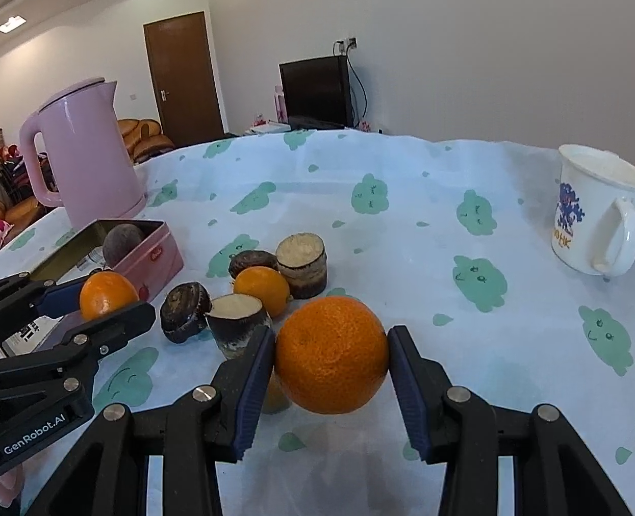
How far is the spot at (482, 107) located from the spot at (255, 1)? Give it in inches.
94.4

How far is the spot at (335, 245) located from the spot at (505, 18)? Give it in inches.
48.9

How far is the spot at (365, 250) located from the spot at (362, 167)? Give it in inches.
5.5

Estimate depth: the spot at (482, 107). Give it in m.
1.081

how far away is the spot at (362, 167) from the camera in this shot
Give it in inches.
14.5

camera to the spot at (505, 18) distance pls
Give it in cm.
77.0

